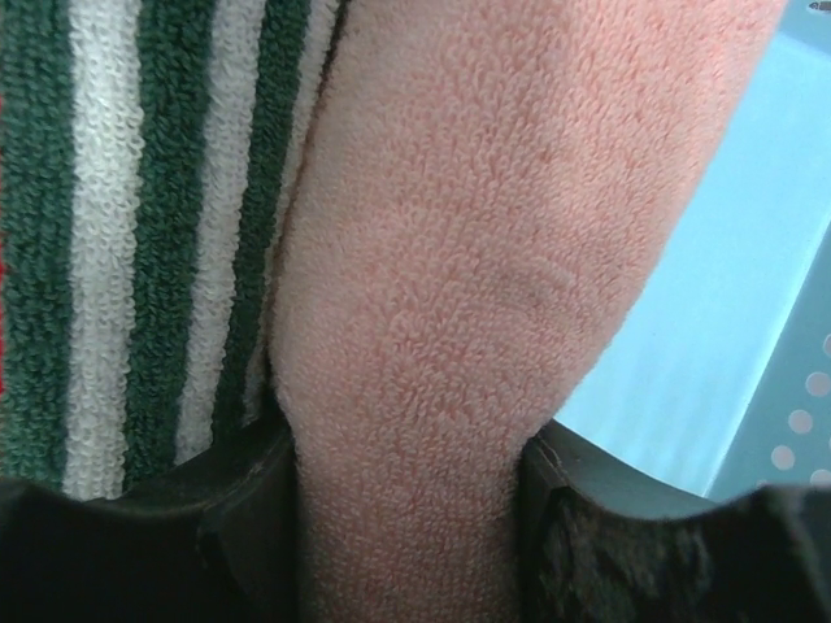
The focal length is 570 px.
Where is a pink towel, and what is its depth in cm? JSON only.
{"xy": [518, 129], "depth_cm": 7.9}
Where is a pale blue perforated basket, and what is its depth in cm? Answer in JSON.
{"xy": [756, 382], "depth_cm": 19.3}
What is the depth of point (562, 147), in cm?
7.9
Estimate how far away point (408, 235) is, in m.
0.085
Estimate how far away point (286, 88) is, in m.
0.091
